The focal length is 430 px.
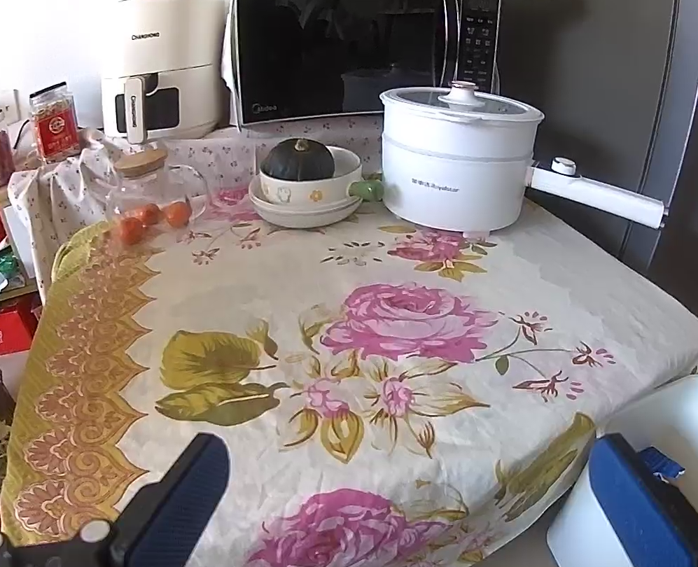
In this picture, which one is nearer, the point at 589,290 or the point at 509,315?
the point at 509,315

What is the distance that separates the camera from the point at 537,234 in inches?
23.23

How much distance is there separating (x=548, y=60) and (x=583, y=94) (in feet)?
0.452

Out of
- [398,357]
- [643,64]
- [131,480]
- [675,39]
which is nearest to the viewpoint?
[131,480]

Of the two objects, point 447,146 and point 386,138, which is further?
point 386,138

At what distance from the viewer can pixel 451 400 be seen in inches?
13.44

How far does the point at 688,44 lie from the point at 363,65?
20.48 inches

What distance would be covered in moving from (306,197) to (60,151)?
54.6 centimetres

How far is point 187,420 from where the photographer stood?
1.091 feet

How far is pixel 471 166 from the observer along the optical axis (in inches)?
20.20

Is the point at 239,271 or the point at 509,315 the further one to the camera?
the point at 239,271

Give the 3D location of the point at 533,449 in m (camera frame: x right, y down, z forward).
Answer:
(0.141, 0.128, 0.294)

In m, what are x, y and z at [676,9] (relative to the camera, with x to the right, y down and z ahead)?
(0.470, -0.439, 0.410)

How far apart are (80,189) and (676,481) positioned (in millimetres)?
1075

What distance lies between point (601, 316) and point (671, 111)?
0.370 meters

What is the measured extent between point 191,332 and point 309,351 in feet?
0.432

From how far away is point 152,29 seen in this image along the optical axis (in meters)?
0.592

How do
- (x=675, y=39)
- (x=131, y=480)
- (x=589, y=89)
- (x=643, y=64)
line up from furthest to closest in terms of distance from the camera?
(x=589, y=89) > (x=643, y=64) > (x=675, y=39) > (x=131, y=480)

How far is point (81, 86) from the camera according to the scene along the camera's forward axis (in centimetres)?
77.6

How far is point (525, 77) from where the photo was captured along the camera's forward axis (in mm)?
838

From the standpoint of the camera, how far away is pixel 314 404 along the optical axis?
346 mm

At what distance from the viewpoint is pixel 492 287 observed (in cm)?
47.9

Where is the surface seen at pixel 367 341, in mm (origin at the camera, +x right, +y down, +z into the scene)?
(17, 56, 410)
